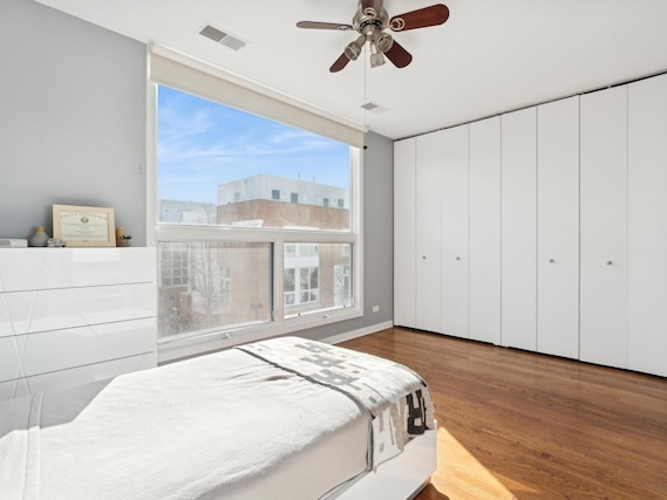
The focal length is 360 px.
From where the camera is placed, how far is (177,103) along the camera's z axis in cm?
309

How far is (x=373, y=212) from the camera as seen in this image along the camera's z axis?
490 centimetres

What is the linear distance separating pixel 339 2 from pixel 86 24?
1.78 meters

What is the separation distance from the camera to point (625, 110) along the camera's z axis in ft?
10.9

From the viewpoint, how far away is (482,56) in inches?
114

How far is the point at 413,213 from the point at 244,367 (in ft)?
12.1

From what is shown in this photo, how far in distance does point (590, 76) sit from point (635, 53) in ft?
1.29

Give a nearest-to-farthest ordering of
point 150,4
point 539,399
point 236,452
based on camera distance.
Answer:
point 236,452
point 150,4
point 539,399

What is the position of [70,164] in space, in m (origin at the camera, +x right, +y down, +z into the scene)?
(-1.79, -0.58, 2.46)

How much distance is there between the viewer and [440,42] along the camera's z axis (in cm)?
270

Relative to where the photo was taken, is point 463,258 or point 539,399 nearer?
point 539,399

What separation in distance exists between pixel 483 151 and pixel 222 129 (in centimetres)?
297

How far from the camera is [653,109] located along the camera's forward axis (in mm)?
3186

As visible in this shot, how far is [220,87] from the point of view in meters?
3.21

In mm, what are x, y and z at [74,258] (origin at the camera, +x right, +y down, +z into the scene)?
(-1566, 50, 2180)

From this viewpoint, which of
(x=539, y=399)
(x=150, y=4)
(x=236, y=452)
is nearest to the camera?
(x=236, y=452)

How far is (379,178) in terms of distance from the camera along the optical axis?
498 cm

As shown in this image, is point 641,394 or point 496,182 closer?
point 641,394

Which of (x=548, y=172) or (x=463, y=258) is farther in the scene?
(x=463, y=258)

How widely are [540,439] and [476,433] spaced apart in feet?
1.23

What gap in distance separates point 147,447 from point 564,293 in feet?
12.9

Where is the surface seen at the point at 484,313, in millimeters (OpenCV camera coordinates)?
(1813, 758, 4291)

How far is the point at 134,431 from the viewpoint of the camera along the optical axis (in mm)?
1245
